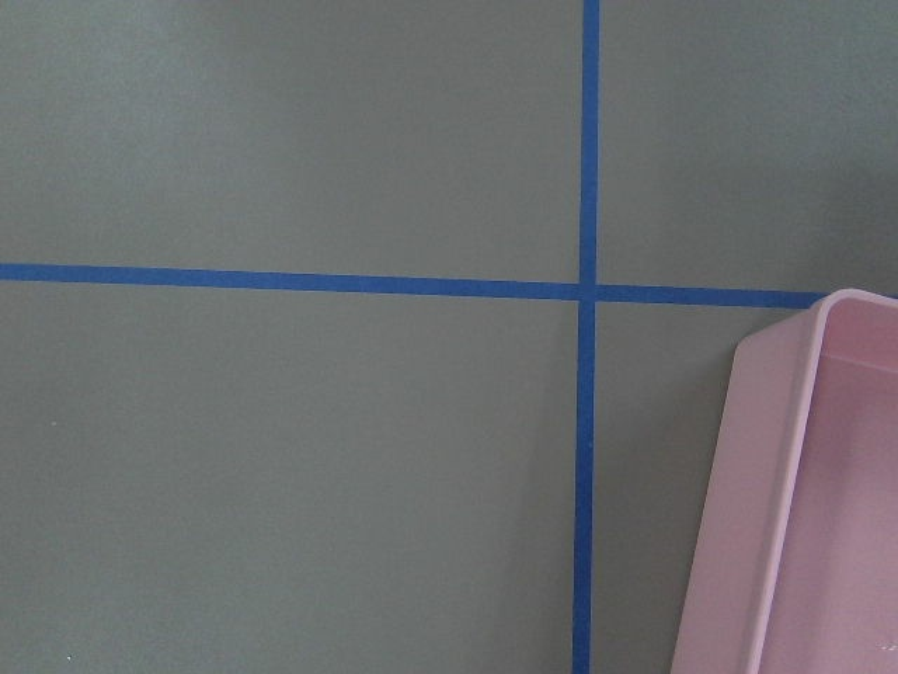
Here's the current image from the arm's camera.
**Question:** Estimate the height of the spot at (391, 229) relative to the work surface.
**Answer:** 0.0 cm.

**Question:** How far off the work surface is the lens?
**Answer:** 38.1 cm.

